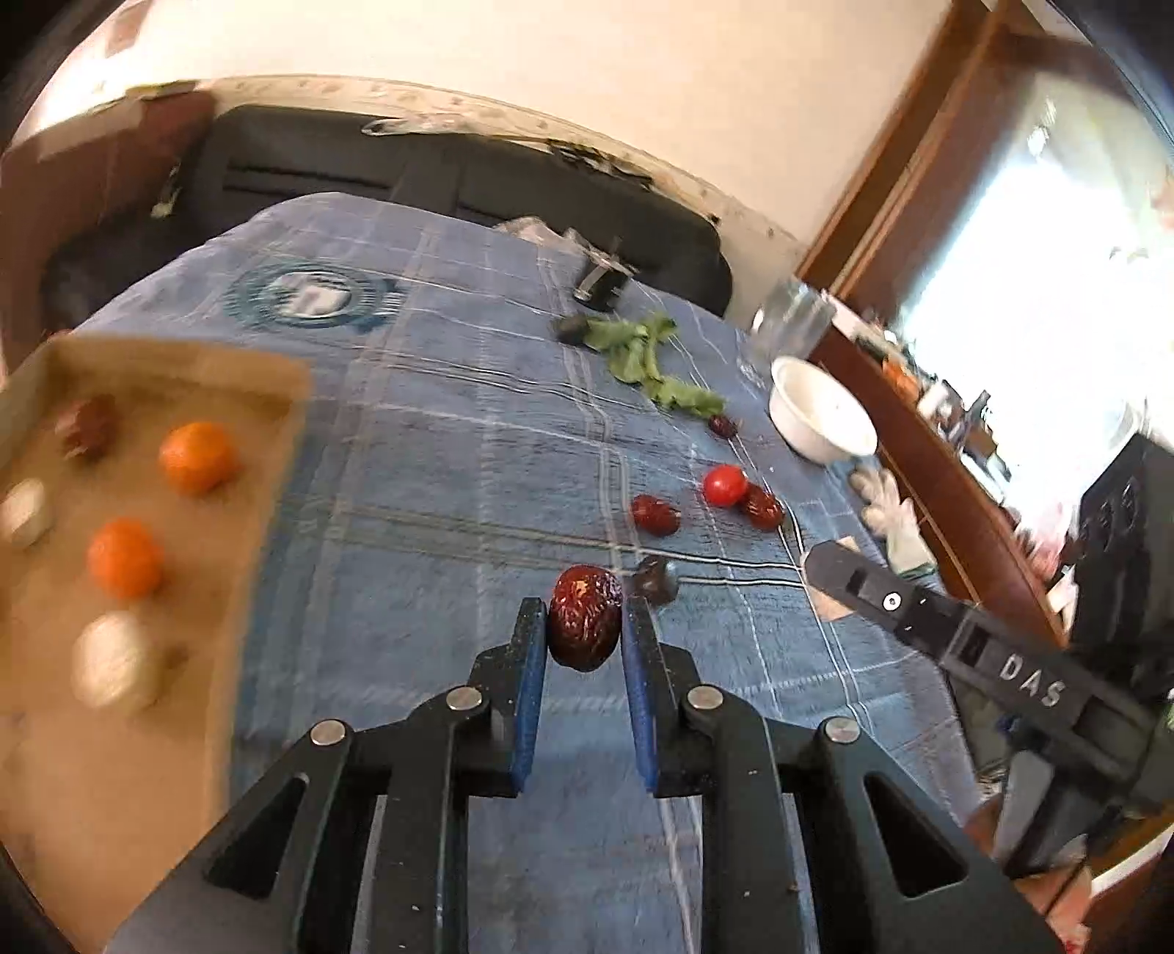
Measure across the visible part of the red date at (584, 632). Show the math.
True size ≈ 3.0 cm
Endpoints: (583, 672), (586, 564)
Size in the image = sqrt((586 - 583)^2 + (672 - 564)^2) = 108 px
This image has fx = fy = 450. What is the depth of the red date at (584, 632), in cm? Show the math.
Distance = focal length * true size / size in the image = 450 * 3.0 / 108 = 12.5 cm
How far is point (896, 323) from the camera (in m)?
1.039
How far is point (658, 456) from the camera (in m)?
0.319
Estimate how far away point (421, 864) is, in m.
0.040
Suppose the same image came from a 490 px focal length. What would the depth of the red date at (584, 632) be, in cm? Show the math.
Distance = focal length * true size / size in the image = 490 * 3.0 / 108 = 13.6 cm
